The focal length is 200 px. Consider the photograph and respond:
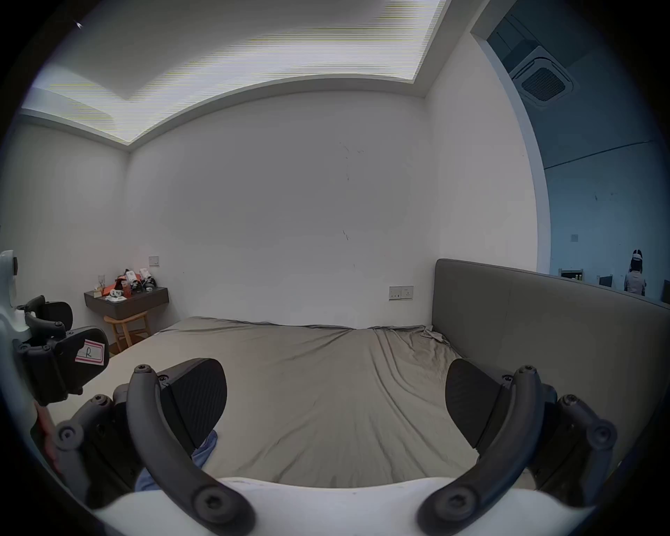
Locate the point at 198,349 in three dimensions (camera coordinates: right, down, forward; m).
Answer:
(-0.806, 0.478, 0.925)

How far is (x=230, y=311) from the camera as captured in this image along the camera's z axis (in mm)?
1410

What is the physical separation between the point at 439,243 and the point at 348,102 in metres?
1.30

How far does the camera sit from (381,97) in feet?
3.88

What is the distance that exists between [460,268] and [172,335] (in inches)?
74.84

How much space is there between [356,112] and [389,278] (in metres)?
1.29

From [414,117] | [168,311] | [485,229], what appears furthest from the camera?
[168,311]

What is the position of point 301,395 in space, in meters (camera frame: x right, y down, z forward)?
(-0.133, 0.508, 0.684)

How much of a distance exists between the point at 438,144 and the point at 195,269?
7.054 ft

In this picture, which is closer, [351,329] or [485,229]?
[485,229]

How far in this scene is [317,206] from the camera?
1304 millimetres

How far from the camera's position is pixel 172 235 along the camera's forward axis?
1.35 m

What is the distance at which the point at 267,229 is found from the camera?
4.358 ft

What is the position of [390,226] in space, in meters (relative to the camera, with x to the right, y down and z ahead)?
(0.379, -0.290, 1.308)

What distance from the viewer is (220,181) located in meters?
1.29

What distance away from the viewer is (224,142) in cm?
124.8

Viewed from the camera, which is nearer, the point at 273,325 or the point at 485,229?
the point at 485,229

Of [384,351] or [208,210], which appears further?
[208,210]

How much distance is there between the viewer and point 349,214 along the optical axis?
130.6 cm

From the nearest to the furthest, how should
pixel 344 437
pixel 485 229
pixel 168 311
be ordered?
pixel 344 437, pixel 485 229, pixel 168 311

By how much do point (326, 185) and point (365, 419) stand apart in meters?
1.32

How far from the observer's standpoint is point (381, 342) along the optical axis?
3.769 ft

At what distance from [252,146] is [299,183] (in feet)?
1.70
